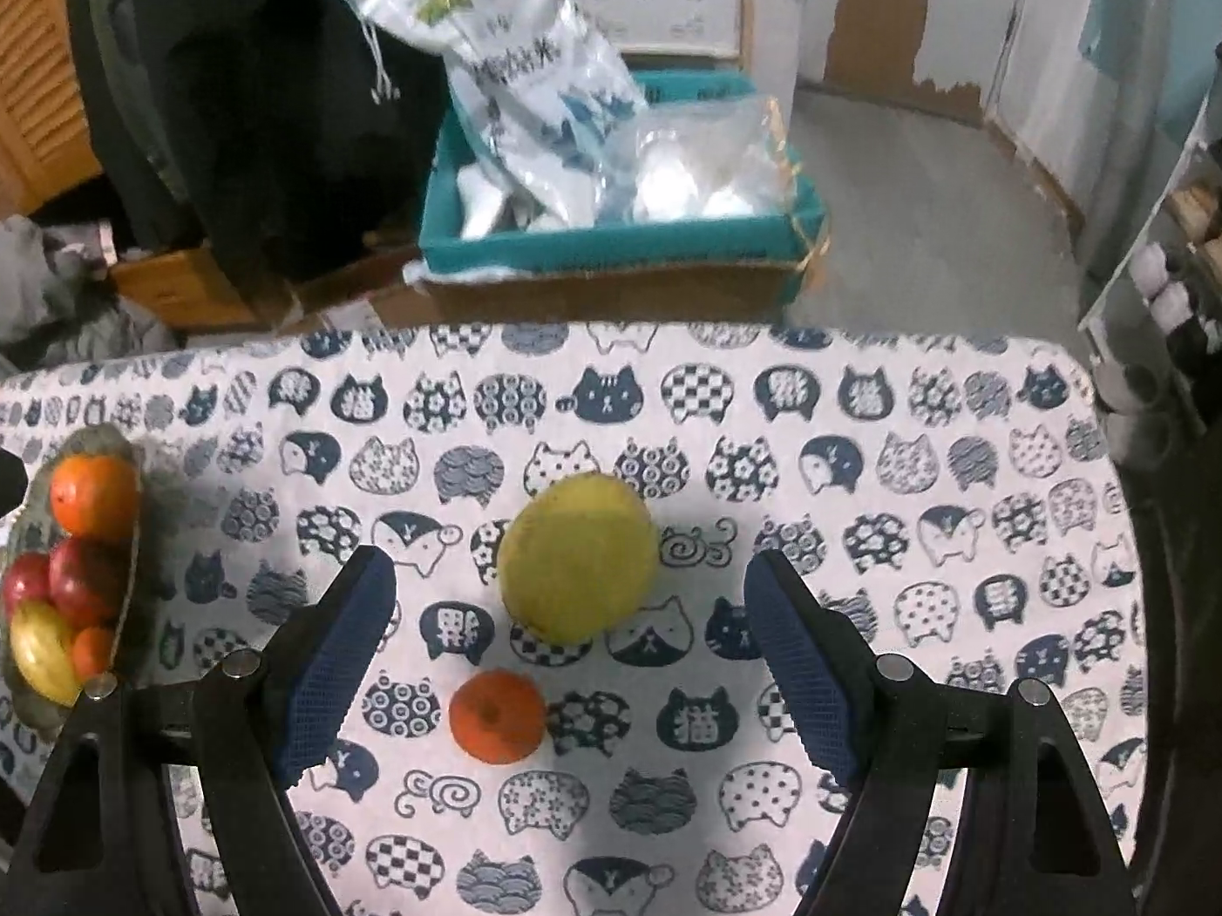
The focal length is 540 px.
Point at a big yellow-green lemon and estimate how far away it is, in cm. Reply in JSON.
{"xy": [578, 557], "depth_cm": 21.7}
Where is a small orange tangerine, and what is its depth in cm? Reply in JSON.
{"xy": [497, 715], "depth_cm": 19.6}
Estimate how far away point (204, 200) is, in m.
0.45
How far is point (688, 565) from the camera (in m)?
0.26
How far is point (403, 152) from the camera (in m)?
0.52
